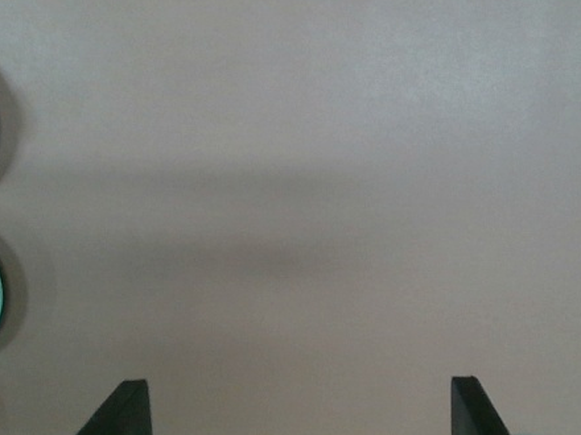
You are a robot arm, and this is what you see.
In this image, the depth of the surface at (58, 57) is roughly 24 inches.
The Euclidean distance from the surface at (324, 77) to the surface at (58, 57) measures 12 inches.
Measured from the camera, the surface at (324, 77) is 22 inches away.
